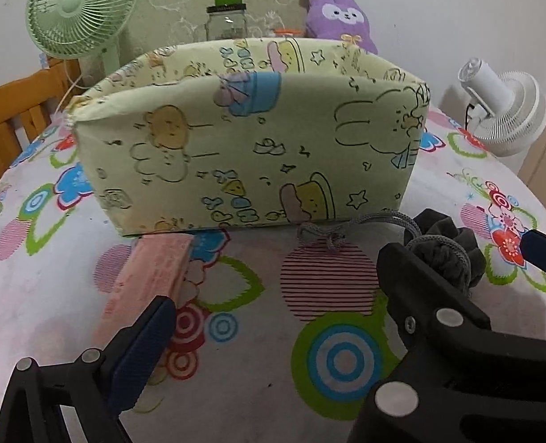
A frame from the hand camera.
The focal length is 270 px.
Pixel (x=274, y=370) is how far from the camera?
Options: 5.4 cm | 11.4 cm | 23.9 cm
11.4 cm
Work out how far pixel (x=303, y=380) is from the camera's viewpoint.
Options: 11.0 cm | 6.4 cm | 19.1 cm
11.0 cm
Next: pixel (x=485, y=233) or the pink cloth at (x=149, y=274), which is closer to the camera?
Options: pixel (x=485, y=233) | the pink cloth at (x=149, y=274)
the pink cloth at (x=149, y=274)
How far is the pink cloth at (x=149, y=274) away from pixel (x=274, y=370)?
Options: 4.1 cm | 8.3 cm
8.3 cm
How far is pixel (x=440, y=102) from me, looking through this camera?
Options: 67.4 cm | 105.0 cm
67.4 cm
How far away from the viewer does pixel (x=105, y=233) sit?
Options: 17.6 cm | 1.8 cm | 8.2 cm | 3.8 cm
17.6 cm
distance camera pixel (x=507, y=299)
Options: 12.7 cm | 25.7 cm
12.7 cm
